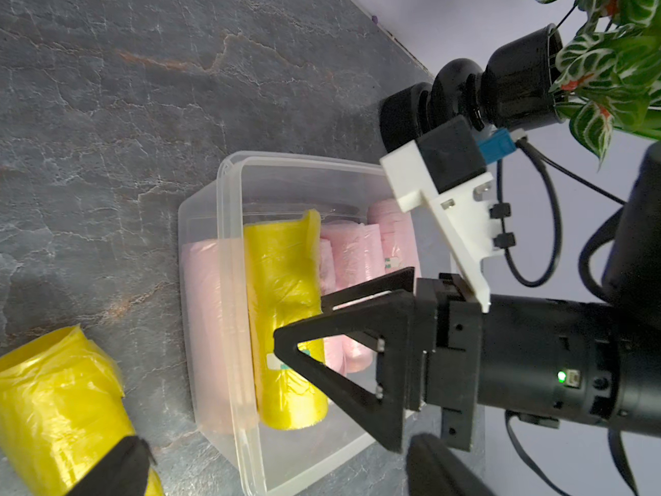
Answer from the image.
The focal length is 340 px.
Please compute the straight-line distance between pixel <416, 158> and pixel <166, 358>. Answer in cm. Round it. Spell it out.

twenty-one centimetres

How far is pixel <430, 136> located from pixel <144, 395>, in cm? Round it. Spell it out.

twenty-three centimetres

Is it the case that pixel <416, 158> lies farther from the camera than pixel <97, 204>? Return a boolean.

false

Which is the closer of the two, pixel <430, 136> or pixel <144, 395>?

pixel <430, 136>

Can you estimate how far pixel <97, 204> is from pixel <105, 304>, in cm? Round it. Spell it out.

six centimetres

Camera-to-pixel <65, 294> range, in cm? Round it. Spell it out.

nineteen centimetres

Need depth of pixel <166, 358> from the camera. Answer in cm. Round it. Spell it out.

twenty-four centimetres

